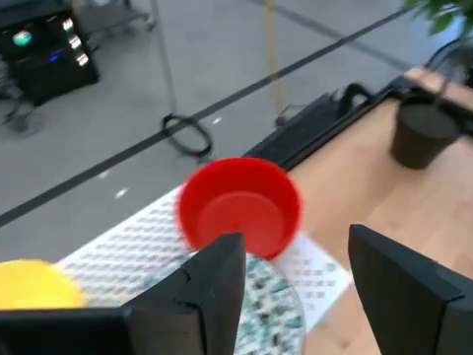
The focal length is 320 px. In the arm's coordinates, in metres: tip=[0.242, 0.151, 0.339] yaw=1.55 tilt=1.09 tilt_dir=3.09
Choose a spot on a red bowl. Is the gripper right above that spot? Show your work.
Red bowl: pixel (238, 197)
Where the gripper would land: below the picture
Error right in the picture ≈ -0.029 m
Error up in the picture ≈ 0.169 m
Picture right, in the arm's axes = (cos(yaw), sin(yaw)) = (cos(1.55), sin(1.55)) = (0.021, 1.000)
Picture up, in the arm's axes = (-sin(yaw), cos(yaw)) = (-1.000, 0.021)
Move = error right × picture right + error up × picture up = -0.029 × (0.021, 1.000) + 0.169 × (-1.000, 0.021) = (-0.170, -0.025) m
Target = tip + move = (0.242, 0.151) + (-0.170, -0.025) = (0.072, 0.126) m
Distance to move = √((-0.170)² + (-0.025)²) = 0.172 m
Lined up (within 0.02 m)? 0.172 ≥ 0.02, so no
